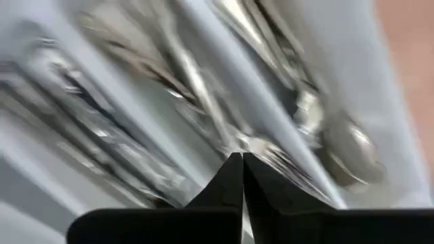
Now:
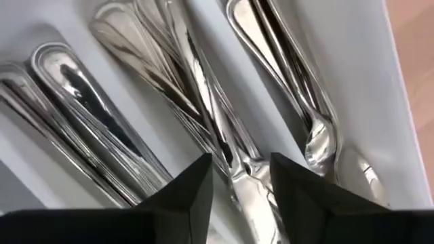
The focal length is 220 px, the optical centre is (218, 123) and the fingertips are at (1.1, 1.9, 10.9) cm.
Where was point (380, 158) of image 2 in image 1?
[370, 122]
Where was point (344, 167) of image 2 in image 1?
[336, 137]
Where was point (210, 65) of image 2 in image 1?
[201, 53]
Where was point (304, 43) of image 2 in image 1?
[289, 20]
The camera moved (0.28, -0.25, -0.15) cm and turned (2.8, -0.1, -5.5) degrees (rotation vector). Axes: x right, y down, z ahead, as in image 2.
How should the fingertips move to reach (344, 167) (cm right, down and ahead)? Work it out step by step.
In image 1: (336, 137)
Lens distortion: small
Corrected for the turn = (336, 137) rotated by (-2.8, 0.1, 5.5) degrees = (335, 159)
Shift in x = 335 − 344 = -9 px, too small to triangulate
Depth ≈ 14.5 cm
Right of the camera = (x − centre x) × depth ÷ focal length = (344 − 218) × 14.5 ÷ 220 = 8.3 cm
Down from the camera = (y − centre y) × depth ÷ focal length = (167 − 123) × 14.5 ÷ 220 = 2.9 cm
From the fingertips = (right, down, depth) − fingertips = (8.3, 2.9, 14.5) − (1.1, 1.9, 10.9) = (7.2, 1.0, 3.6) cm
Would the fingertips close on that exact spot? no
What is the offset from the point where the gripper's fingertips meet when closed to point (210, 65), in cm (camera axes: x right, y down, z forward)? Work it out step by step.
In image 1: (201, 53)
Lens distortion: small
Corrected for the turn = (201, 53) rotated by (-2.8, 0.1, 5.5) degrees = (208, 63)
Shift in x = 208 − 210 = -2 px, too small to triangulate
Depth ≈ 12.0 cm
Right of the camera = (x − centre x) × depth ÷ focal length = (210 − 218) × 12.0 ÷ 220 = -0.4 cm
Down from the camera = (y − centre y) × depth ÷ focal length = (65 − 123) × 12.0 ÷ 220 = -3.2 cm
From the fingertips = (right, down, depth) − fingertips = (-0.4, -3.2, 12.0) − (1.1, 1.9, 10.9) = (-1.5, -5.1, 1.1) cm
Would the fingertips close on that exact spot? no
